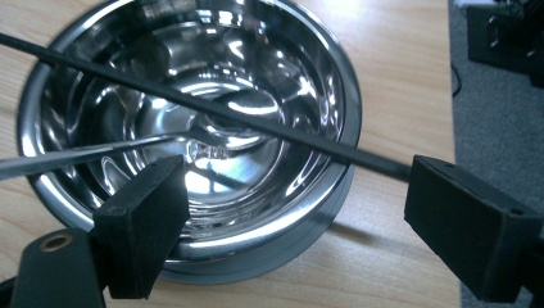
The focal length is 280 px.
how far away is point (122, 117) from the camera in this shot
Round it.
13 cm

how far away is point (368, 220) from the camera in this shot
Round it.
15 cm

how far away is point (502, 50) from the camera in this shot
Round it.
109 cm

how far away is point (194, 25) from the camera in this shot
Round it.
15 cm

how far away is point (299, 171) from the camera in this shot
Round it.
11 cm

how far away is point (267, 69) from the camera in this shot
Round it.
16 cm

